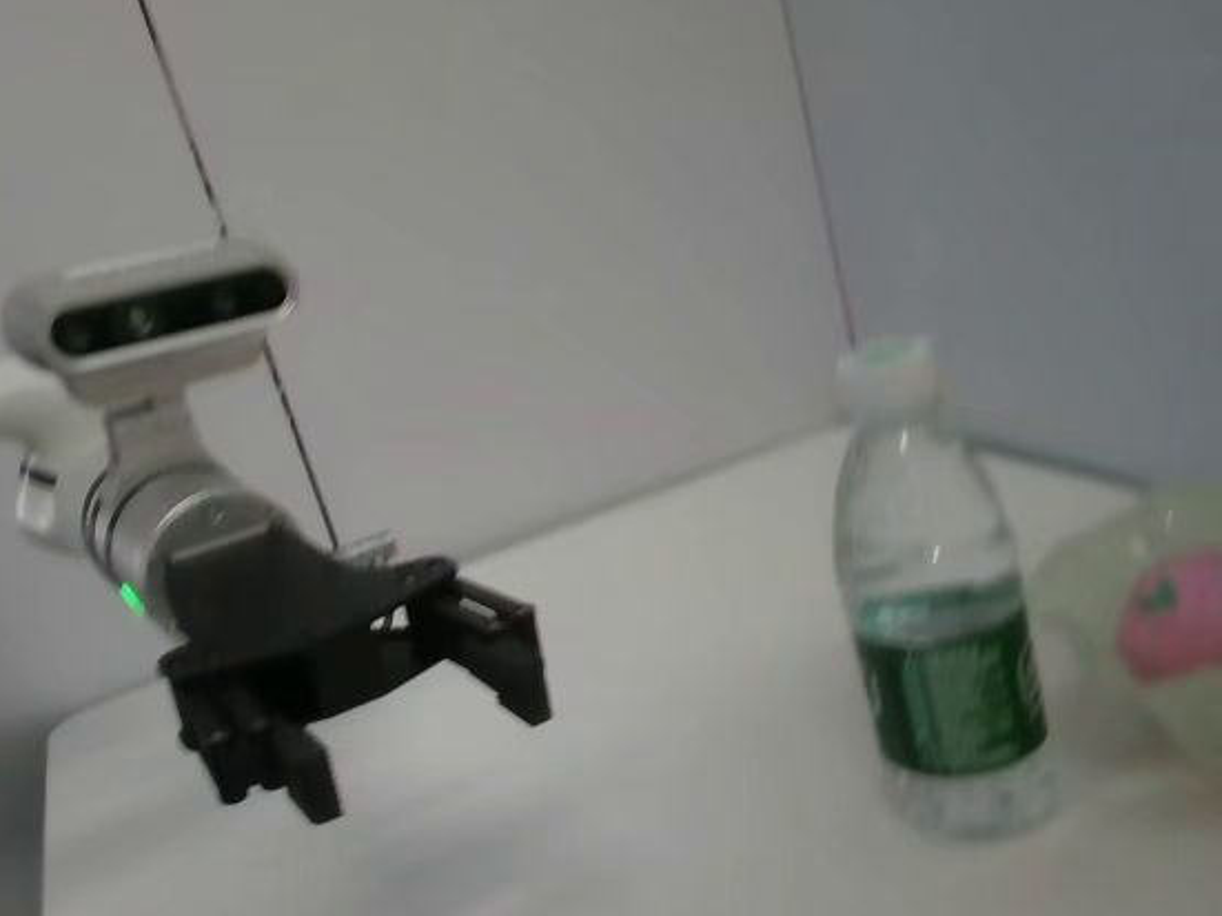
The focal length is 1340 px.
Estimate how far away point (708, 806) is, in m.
0.55
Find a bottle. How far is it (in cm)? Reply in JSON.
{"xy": [945, 646], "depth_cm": 45.1}
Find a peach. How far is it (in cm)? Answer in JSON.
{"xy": [1178, 611], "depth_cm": 49.0}
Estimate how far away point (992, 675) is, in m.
0.45
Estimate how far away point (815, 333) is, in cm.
96.6
